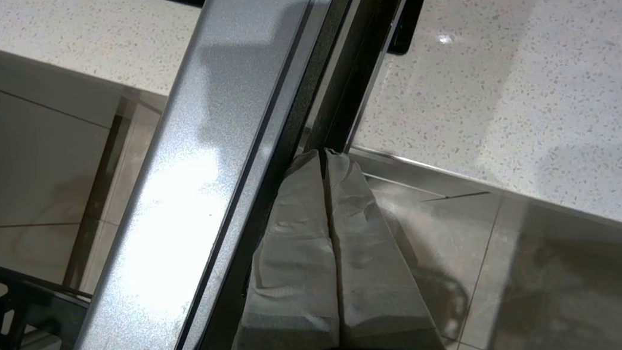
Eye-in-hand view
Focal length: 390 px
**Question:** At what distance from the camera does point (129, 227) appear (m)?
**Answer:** Approximately 0.094 metres.

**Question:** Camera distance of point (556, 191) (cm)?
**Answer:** Estimated at 34.6 centimetres.

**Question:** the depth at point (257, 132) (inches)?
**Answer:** 3.7 inches from the camera.

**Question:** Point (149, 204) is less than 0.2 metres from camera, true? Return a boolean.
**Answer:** True

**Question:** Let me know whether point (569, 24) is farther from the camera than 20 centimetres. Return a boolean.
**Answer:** True

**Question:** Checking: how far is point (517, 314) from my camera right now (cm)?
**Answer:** It's about 107.8 centimetres away.

